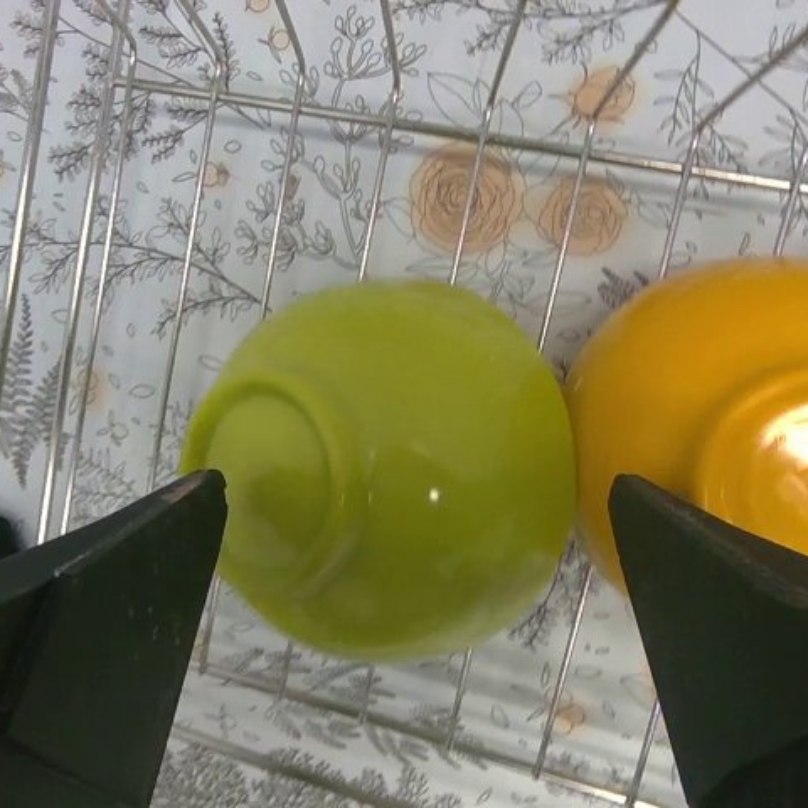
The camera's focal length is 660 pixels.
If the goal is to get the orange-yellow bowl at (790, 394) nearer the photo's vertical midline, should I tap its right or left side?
right

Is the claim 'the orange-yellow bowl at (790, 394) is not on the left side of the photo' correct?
yes

